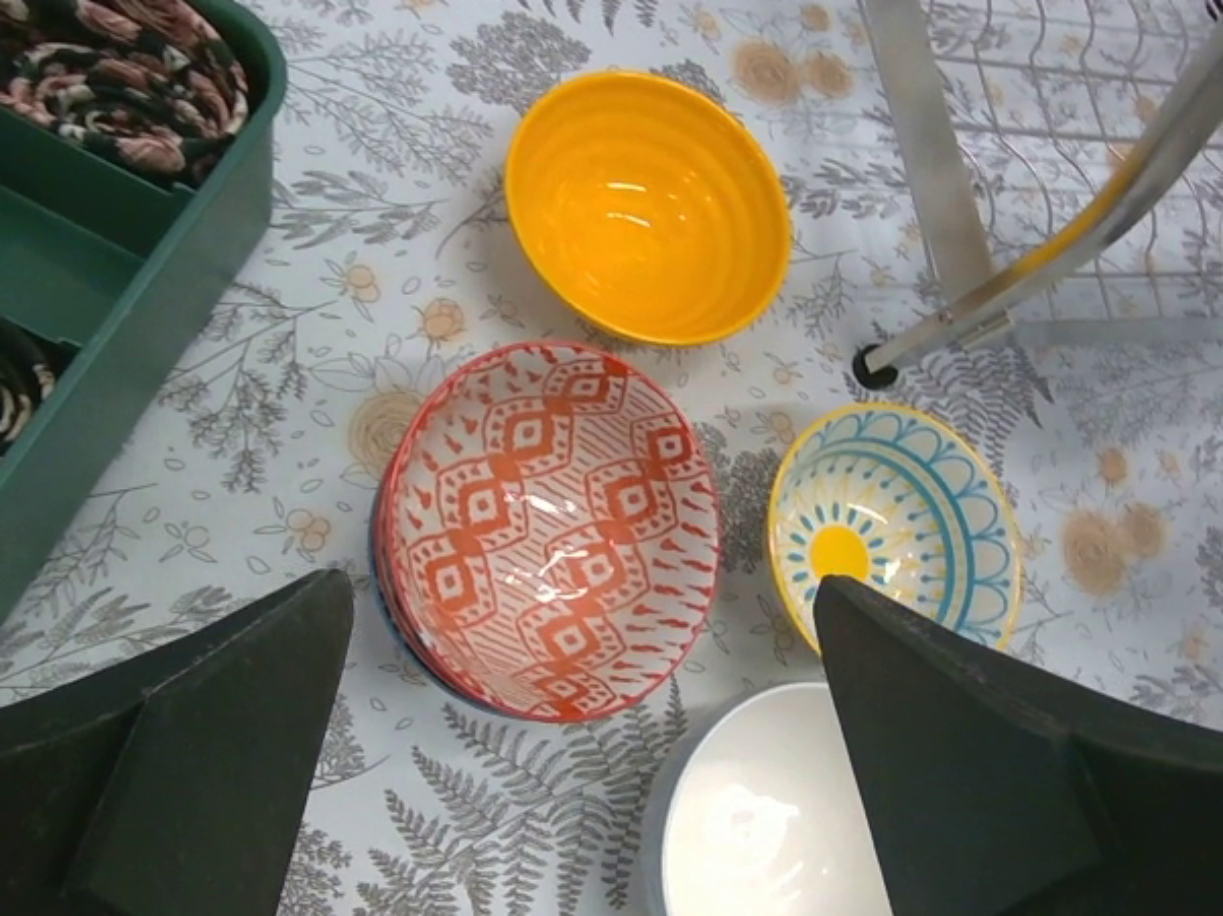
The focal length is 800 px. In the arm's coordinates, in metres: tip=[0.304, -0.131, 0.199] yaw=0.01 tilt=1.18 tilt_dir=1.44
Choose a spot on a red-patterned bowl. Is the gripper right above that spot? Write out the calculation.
Red-patterned bowl: pixel (549, 508)
Going straight down, the gripper lands at: (469, 646)
Offset right in the image ≈ 0.030 m
Offset up in the image ≈ 0.053 m
Image right, in the arm's axes = (cos(yaw), sin(yaw)) = (cos(0.01), sin(0.01)) = (1.000, 0.010)
Image up, in the arm's axes = (-sin(yaw), cos(yaw)) = (-0.010, 1.000)
Move = offset right × image right + offset up × image up = 0.030 × (1.000, 0.010) + 0.053 × (-0.010, 1.000) = (0.029, 0.053) m
Goal = tip + move = (0.304, -0.131) + (0.029, 0.053) = (0.333, -0.078) m
Distance to move = √(0.029² + 0.053²) = 0.060 m
Lined up (within 0.02 m)? 0.060 ≥ 0.02, so no
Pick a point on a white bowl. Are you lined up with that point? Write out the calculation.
White bowl: pixel (764, 882)
Going straight down, the gripper lands at: (469, 646)
Offset right in the image ≈ 0.138 m
Offset up in the image ≈ -0.087 m
Image right, in the arm's axes = (cos(yaw), sin(yaw)) = (cos(0.01), sin(0.01)) = (1.000, 0.010)
Image up, in the arm's axes = (-sin(yaw), cos(yaw)) = (-0.010, 1.000)
Move = offset right × image right + offset up × image up = 0.138 × (1.000, 0.010) + (-0.087) × (-0.010, 1.000) = (0.139, -0.086) m
Goal = tip + move = (0.304, -0.131) + (0.139, -0.086) = (0.443, -0.217) m
Distance to move = √(0.139² + (-0.086)²) = 0.163 m
Lined up (within 0.02 m)? 0.163 ≥ 0.02, so no
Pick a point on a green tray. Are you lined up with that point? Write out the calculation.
Green tray: pixel (110, 265)
Going straight down, the gripper lands at: (469, 646)
Offset right in the image ≈ -0.137 m
Offset up in the image ≈ 0.144 m
Image right, in the arm's axes = (cos(yaw), sin(yaw)) = (cos(0.01), sin(0.01)) = (1.000, 0.010)
Image up, in the arm's axes = (-sin(yaw), cos(yaw)) = (-0.010, 1.000)
Move = offset right × image right + offset up × image up = -0.137 × (1.000, 0.010) + 0.144 × (-0.010, 1.000) = (-0.138, 0.143) m
Goal = tip + move = (0.304, -0.131) + (-0.138, 0.143) = (0.166, 0.012) m
Distance to move = √((-0.138)² + 0.143²) = 0.199 m
Lined up (within 0.02 m)? 0.199 ≥ 0.02, so no
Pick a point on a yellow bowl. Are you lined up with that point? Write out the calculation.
Yellow bowl: pixel (642, 193)
Going straight down, the gripper lands at: (469, 646)
Offset right in the image ≈ 0.076 m
Offset up in the image ≈ 0.210 m
Image right, in the arm's axes = (cos(yaw), sin(yaw)) = (cos(0.01), sin(0.01)) = (1.000, 0.010)
Image up, in the arm's axes = (-sin(yaw), cos(yaw)) = (-0.010, 1.000)
Move = offset right × image right + offset up × image up = 0.076 × (1.000, 0.010) + 0.210 × (-0.010, 1.000) = (0.074, 0.211) m
Goal = tip + move = (0.304, -0.131) + (0.074, 0.211) = (0.378, 0.080) m
Distance to move = √(0.074² + 0.211²) = 0.224 m
Lined up (within 0.02 m)? 0.224 ≥ 0.02, so no
